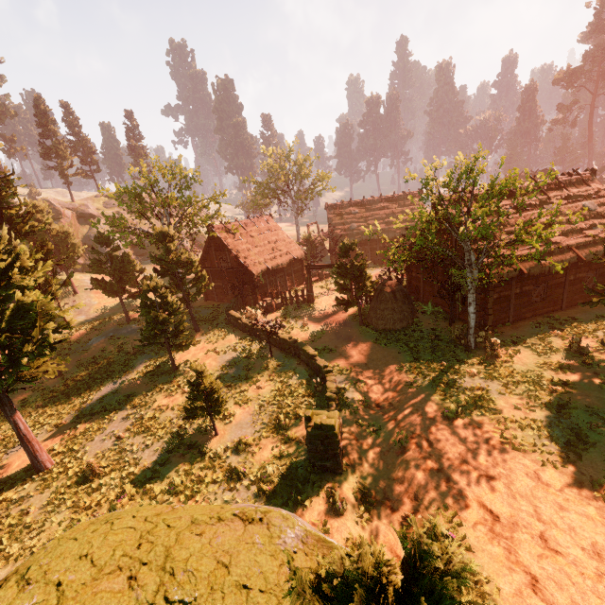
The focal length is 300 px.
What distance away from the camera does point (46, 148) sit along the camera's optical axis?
1961 inches

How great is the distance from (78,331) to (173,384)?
19.9 meters

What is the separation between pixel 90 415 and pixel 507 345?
2332 centimetres

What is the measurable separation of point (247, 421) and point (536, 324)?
1740 centimetres

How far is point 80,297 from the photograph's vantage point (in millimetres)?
37500

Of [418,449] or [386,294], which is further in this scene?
[386,294]

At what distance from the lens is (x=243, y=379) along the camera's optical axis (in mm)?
17750

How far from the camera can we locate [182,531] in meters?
4.77

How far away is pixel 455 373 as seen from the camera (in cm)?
1515

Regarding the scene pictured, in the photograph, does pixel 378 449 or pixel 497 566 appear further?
pixel 378 449

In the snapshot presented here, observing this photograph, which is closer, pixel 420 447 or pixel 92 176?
pixel 420 447

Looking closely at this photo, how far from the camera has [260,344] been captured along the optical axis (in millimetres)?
21141

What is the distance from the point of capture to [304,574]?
226 cm

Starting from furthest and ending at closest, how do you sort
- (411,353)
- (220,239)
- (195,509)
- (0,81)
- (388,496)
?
(0,81)
(220,239)
(411,353)
(388,496)
(195,509)

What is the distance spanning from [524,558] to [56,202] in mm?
63908

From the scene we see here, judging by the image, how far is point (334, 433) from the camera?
1005 centimetres

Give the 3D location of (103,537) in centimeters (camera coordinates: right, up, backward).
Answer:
(-294, -347, -446)

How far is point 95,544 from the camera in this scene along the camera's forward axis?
171 inches

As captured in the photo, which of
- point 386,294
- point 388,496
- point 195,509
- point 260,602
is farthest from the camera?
point 386,294

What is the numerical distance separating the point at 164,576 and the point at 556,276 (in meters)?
23.1

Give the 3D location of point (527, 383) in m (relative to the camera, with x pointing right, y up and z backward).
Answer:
(10.09, -3.62, -13.53)

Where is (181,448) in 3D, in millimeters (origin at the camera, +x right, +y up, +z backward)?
(-5289, -6360, -13172)

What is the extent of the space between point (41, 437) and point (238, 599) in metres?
18.1
